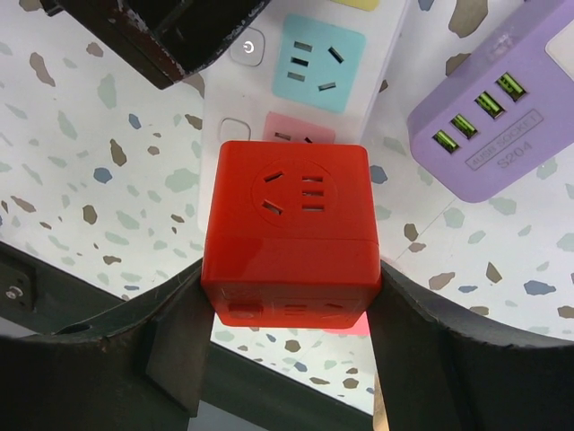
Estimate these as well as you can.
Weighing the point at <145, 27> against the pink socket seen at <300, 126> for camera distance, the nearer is the point at <145, 27>.
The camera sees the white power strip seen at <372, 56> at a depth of 14.0 cm.
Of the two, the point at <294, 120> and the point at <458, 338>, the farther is the point at <294, 120>.
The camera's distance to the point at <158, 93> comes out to 20.4 cm.
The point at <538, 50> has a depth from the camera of 12.7 cm.
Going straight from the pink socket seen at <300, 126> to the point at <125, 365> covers 12.3 cm.
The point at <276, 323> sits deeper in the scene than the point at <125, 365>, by 7.9 cm.
